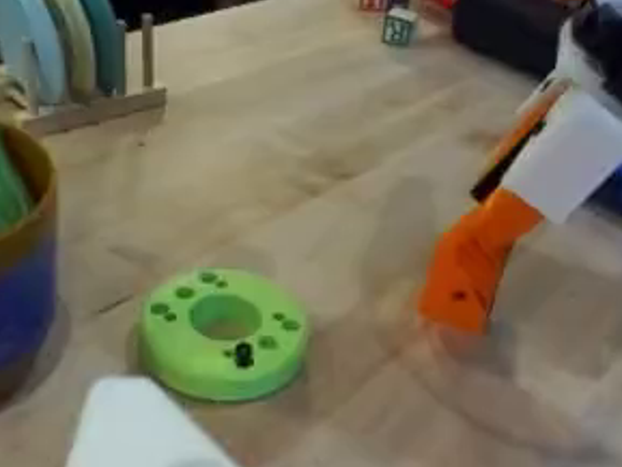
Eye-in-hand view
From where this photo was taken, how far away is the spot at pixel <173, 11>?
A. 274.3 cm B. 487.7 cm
A
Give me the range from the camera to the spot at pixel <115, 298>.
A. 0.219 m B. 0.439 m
B
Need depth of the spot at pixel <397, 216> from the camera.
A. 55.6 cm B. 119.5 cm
A
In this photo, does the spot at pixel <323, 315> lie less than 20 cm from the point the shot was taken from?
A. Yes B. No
B
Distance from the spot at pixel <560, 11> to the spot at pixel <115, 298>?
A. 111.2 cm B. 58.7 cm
B
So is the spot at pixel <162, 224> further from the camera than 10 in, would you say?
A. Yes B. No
A
